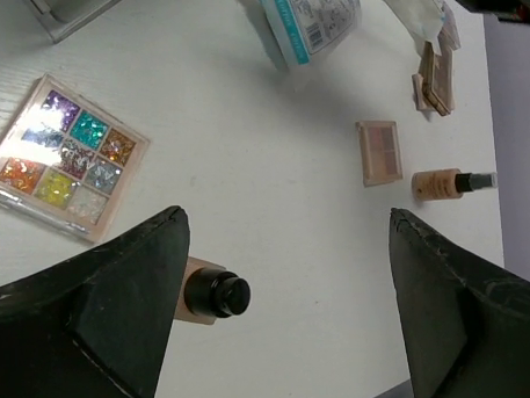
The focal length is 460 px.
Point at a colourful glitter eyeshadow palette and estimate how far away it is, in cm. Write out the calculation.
Location: (63, 165)
Edges: (8, 130), (119, 197)
Apparent size = sqrt((119 - 8)**2 + (197 - 130)**2) = 130 px
Real size ~ 6.9 cm
Depth = focal length * real size / apparent size = 460 * 6.9 / 130 = 24.4 cm
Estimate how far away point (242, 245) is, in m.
0.345
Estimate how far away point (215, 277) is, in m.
0.216
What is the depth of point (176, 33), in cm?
32.0
